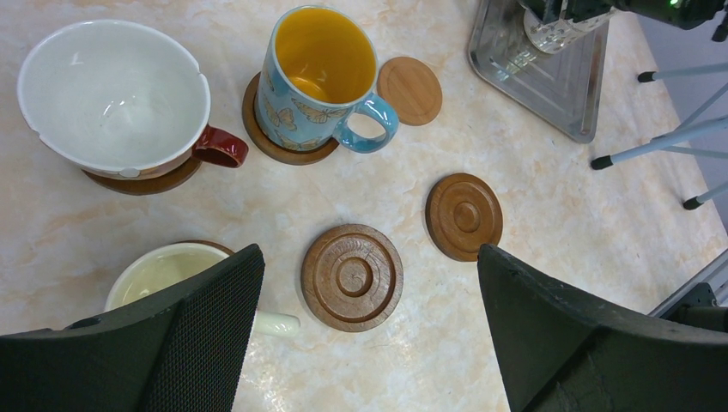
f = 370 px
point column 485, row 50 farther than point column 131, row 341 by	46.5 cm
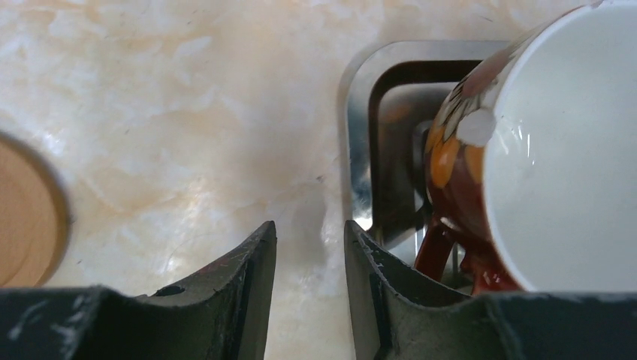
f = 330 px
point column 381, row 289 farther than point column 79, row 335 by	4.4 cm
